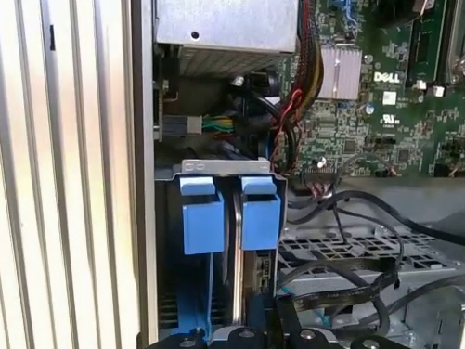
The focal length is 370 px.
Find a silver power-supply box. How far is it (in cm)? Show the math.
Position in the image: (232, 21)
Edge pixels: (155, 24), (296, 24)
Size in the image = 296 − 155 = 141 px
True size ≈ 6.2 cm
Depth = focal length × true size ÷ size in the image = 370 × 6.2 ÷ 141 = 16.3 cm
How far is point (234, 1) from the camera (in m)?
0.16
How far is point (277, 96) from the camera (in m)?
0.28
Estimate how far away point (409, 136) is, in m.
0.36
